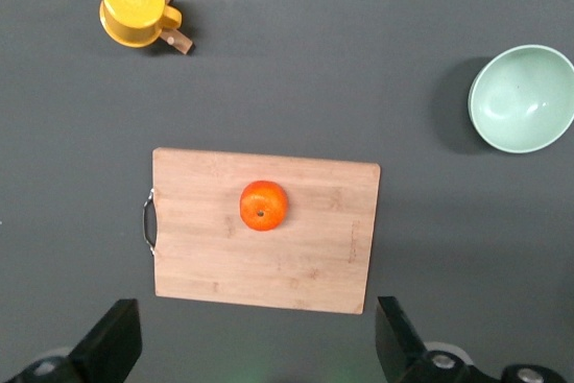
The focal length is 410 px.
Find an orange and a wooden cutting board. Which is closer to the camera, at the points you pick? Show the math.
Orange: at (264, 202), depth ≈ 54.1 cm
Wooden cutting board: at (308, 263), depth ≈ 61.6 cm
Depths: 54.1 < 61.6
Closer to the camera: orange
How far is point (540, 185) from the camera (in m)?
0.583
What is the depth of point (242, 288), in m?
0.632
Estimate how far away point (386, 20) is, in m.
0.544
